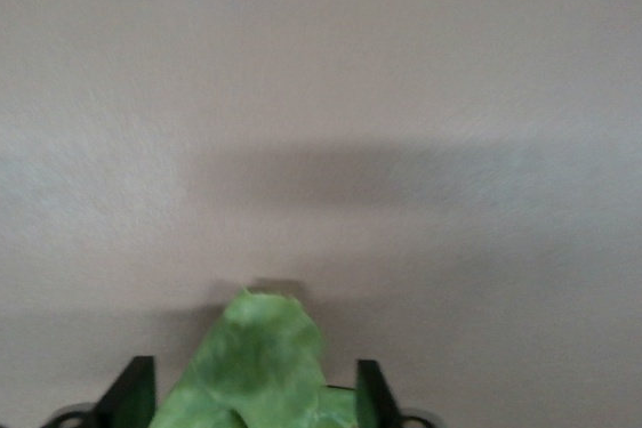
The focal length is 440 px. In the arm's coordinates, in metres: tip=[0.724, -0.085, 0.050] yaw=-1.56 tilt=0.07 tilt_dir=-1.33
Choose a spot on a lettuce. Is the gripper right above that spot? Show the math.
Lettuce: at (257, 388)
Going straight down, the gripper lands at: (255, 371)
Gap right in the picture ≈ 0.001 m
Gap up in the picture ≈ -0.007 m
Picture right, in the arm's axes = (cos(yaw), sin(yaw)) = (cos(-1.56), sin(-1.56)) = (0.011, -1.000)
Picture up, in the arm's axes = (-sin(yaw), cos(yaw)) = (1.000, 0.011)
Move = gap right × picture right + gap up × picture up = 0.001 × (0.011, -1.000) + (-0.007) × (1.000, 0.011) = (-0.007, -0.001) m
Target = tip + move = (0.724, -0.085) + (-0.007, -0.001) = (0.717, -0.086) m
Distance to move = √((-0.007)² + (-0.001)²) = 0.007 m
Lined up (within 0.02 m)? 0.007 < 0.02, so yes
